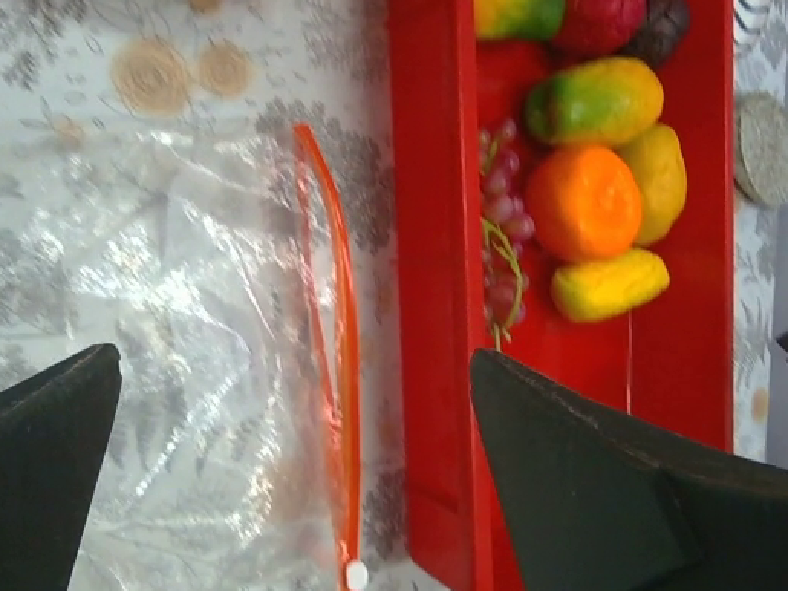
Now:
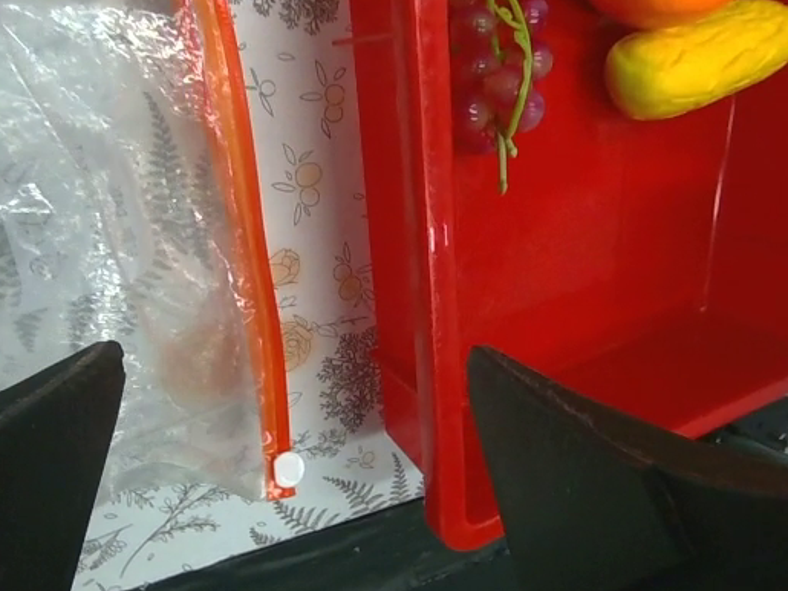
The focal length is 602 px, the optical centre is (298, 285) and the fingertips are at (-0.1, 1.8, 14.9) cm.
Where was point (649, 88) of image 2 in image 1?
[583, 300]
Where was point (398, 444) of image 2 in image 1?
[423, 568]
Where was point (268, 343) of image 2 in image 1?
[348, 465]
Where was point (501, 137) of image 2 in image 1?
[498, 329]
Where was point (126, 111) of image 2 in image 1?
[261, 296]
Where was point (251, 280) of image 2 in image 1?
[342, 410]
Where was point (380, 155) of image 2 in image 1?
[419, 336]
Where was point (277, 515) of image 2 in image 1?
out of view
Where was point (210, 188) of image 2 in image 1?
[307, 352]
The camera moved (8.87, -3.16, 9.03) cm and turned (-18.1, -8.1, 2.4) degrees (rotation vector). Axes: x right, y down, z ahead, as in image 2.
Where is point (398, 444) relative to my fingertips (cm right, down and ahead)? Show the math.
In image 1: (423, 568)
Lens distortion: small
Without the rotation = (423, 568) rotated by (18.1, 8.1, -2.4) degrees = (508, 359)
Disparity in x = 508 - 398 = 110 px
Pixels from centre = 508 - 298 = 210 px
Depth = (focal length * move right - pixels from centre * move ahead) / disparity = (602 * 8.87 - 210 * 9.03) / 110 = (5339.74 - 1896.3) / 110 = 3443.44 / 110 = 31.3 cm
Right of the camera = (x - centre x) * depth / focal length = (398 - 298) * 31.3 / 602 = 5.2 cm
Down from the camera = (y - centre y) * depth / focal length = (444 - 285) * 31.3 / 602 = 8.3 cm
Offset = (right, down, depth) - fingertips = (5.2, 8.3, 31.3) - (-0.1, 1.8, 14.9) = (5.3, 6.5, 16.4) cm
Between the fingers? no
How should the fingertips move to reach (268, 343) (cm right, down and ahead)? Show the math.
In image 1: (348, 465)
Lens distortion: small
Without the rotation = (348, 465) rotated by (18.1, 8.1, -2.4) degrees = (435, 267)
Disparity in x = 435 - 268 = 167 px
Pixels from centre = 435 - 298 = 137 px
Depth = (focal length * move right - pixels from centre * move ahead) / disparity = (602 * 8.87 - 137 * 9.03) / 167 = (5339.74 - 1237.11) / 167 = 4102.63 / 167 = 24.6 cm
Right of the camera = (x - centre x) * depth / focal length = (268 - 298) * 24.6 / 602 = -1.2 cm
Down from the camera = (y - centre y) * depth / focal length = (343 - 285) * 24.6 / 602 = 2.4 cm
Offset = (right, down, depth) - fingertips = (-1.2, 2.4, 24.6) - (-0.1, 1.8, 14.9) = (-1.1, 0.6, 9.7) cm
Between the fingers? no
